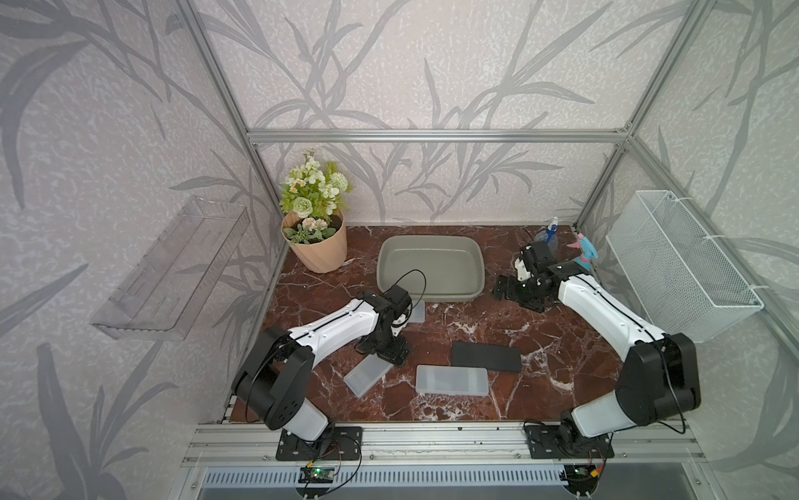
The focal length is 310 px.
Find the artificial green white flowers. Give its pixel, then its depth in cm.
(311, 194), 91.9 cm
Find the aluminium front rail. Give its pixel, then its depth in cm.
(256, 445), 75.9 cm
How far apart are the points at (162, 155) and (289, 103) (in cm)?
36.5
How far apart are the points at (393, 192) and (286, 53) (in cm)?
52.6
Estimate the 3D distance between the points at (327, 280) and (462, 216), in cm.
58.5
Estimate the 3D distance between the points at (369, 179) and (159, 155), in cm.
58.9
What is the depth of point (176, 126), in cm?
71.8
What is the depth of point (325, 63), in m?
0.830
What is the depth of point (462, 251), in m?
1.141
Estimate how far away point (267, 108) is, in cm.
91.6
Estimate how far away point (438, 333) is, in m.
0.943
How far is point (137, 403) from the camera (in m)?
0.619
